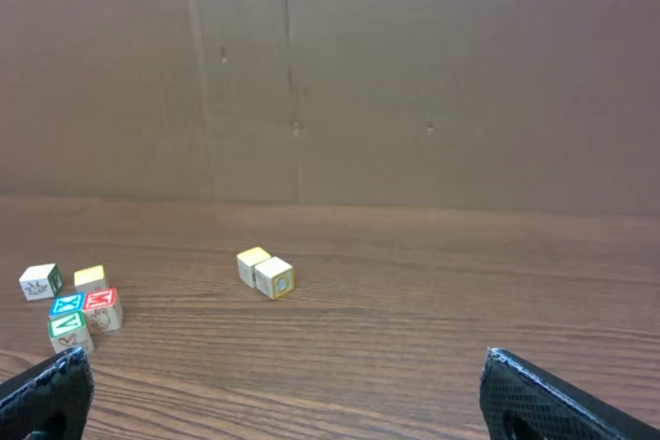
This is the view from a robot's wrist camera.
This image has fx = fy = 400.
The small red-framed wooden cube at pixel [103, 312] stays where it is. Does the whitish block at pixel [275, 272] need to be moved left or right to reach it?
left
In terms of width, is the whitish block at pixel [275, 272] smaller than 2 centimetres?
no
